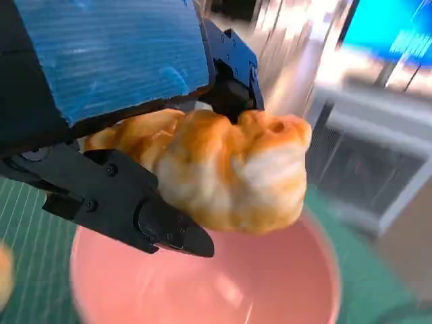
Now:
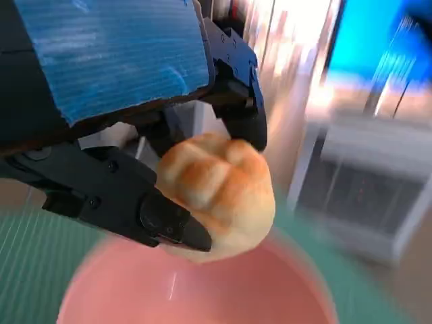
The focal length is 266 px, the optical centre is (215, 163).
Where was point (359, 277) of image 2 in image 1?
[357, 240]
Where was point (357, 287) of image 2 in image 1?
[354, 248]
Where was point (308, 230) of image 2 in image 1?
[312, 195]
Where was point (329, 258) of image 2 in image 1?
[330, 222]
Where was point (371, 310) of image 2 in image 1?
[365, 268]
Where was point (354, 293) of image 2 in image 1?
[351, 253]
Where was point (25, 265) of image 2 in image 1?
[43, 201]
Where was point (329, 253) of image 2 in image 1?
[331, 217]
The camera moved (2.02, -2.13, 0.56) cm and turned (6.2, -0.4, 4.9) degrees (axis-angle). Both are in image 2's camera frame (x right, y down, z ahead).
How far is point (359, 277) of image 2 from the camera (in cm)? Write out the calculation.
Match in image 1: (357, 240)
Lens distortion: small
Without the rotation = (357, 240) rotated by (-6.2, 0.4, -4.9) degrees = (372, 259)
Shift in y = 259 - 277 = -18 px
Pixels from centre = 259 - 163 = 96 px
Depth = (focal length * move down - pixels from centre * move ahead) / shift = (266 * (-2.13) - 96 * 0.56) / (-18) = (-566.58 - 53.76) / (-18) = -620.34 / (-18) = 34.5 cm
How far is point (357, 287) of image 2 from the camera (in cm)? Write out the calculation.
Match in image 1: (354, 248)
Lens distortion: small
Without the rotation = (354, 248) rotated by (-6.2, 0.4, -4.9) degrees = (370, 268)
Shift in y = 268 - 287 = -19 px
Pixels from centre = 268 - 163 = 105 px
Depth = (focal length * move down - pixels from centre * move ahead) / shift = (266 * (-2.13) - 105 * 0.56) / (-19) = (-566.58 - 58.8) / (-19) = -625.38 / (-19) = 32.9 cm
